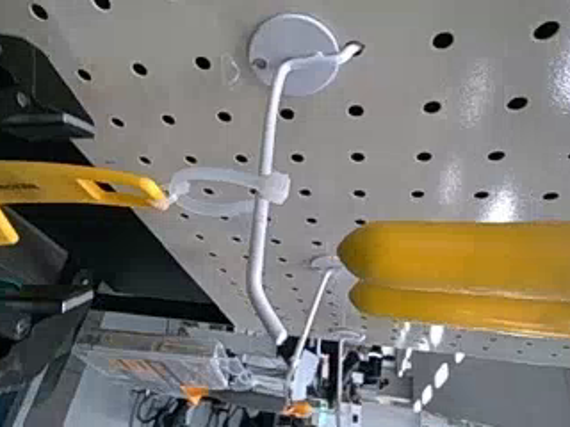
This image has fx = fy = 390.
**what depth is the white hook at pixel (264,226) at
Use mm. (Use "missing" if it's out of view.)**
109 mm

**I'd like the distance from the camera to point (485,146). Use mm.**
168 mm

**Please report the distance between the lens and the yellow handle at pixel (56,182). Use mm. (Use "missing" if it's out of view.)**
129 mm

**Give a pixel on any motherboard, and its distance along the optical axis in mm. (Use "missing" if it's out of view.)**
missing

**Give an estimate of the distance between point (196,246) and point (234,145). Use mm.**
132 mm

